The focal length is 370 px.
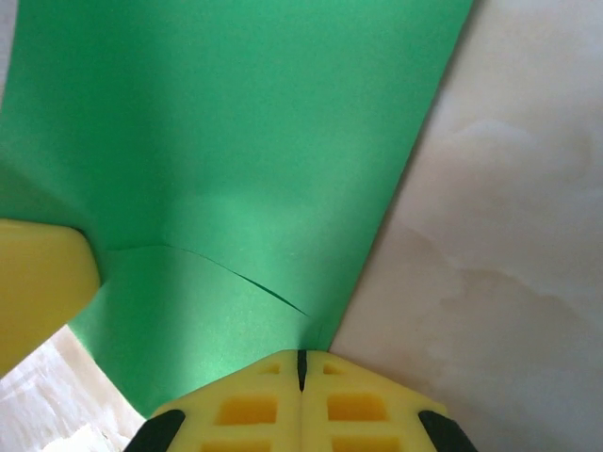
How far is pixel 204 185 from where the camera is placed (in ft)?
0.324

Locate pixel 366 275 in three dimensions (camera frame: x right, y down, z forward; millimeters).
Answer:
(14, 10, 79)

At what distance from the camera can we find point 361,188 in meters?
0.075

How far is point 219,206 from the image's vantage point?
98 mm

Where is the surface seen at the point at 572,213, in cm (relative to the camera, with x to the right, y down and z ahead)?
(4.2, -0.3, 5.6)

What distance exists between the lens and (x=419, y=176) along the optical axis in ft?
0.225

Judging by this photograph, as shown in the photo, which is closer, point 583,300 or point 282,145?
point 583,300

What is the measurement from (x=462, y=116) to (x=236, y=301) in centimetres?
7.1

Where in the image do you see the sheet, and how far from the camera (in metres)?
(245,141), 0.088 metres

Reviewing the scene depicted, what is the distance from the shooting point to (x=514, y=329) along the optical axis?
0.212 ft

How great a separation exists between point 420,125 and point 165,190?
0.073 m

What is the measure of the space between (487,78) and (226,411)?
0.241 feet

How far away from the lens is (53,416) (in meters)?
0.222

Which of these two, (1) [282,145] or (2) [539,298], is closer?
(2) [539,298]

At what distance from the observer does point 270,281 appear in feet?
0.306

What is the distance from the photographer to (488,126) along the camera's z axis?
60 mm

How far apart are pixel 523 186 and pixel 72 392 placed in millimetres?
229

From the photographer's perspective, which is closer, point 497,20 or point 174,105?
point 497,20
